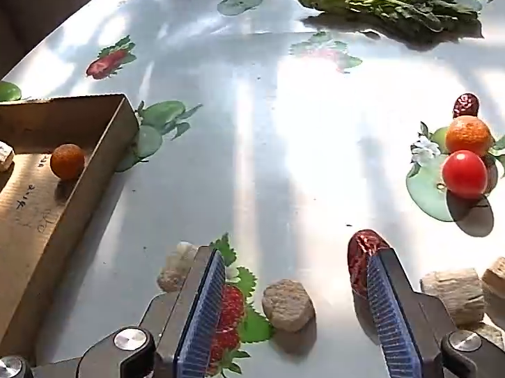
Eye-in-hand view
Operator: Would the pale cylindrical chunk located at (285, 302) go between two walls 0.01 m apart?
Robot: No
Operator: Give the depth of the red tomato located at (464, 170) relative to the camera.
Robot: 0.252 m
